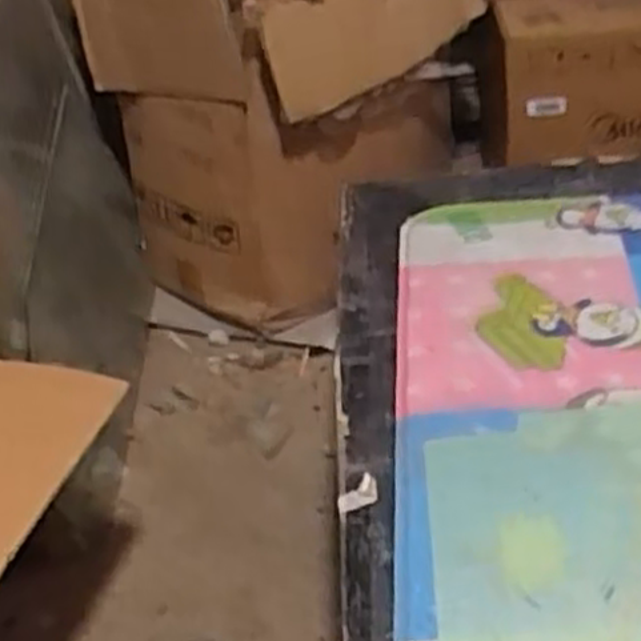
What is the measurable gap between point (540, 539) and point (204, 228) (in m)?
0.74

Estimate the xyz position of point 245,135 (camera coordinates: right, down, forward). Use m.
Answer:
(-0.084, -0.213, 1.167)

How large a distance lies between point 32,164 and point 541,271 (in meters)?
0.71

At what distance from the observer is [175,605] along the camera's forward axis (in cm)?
100.5

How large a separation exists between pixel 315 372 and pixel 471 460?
574mm

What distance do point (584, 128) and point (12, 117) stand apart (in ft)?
2.40

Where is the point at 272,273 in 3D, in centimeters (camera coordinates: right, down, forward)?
(-5.7, -5.8, 125.4)

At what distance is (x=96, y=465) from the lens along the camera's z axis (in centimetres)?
113.8

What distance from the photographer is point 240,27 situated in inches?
42.86

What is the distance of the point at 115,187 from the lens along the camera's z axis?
4.617 feet

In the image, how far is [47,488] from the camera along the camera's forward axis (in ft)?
2.37

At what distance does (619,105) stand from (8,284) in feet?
2.63

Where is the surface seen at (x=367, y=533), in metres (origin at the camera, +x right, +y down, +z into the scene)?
(0.033, 0.145, 0.681)

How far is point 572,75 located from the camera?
1287mm

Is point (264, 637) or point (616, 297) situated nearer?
point (616, 297)

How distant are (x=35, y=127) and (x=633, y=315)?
80.8cm

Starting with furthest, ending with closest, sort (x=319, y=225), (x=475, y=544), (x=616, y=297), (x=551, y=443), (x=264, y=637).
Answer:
(x=319, y=225), (x=264, y=637), (x=616, y=297), (x=551, y=443), (x=475, y=544)

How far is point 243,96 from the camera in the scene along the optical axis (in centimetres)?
114.1

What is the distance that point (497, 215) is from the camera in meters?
0.99

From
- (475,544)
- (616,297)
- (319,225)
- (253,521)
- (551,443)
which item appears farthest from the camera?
(319,225)

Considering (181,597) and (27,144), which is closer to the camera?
(181,597)

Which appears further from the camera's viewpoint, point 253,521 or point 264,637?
point 253,521

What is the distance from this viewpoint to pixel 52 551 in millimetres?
1040
